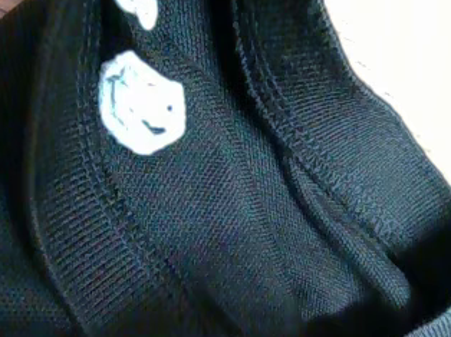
* **width (the small white logo at pixel (141, 99)):** 0.7 in
* **distance from camera to the small white logo at pixel (141, 99):** 3.2 in
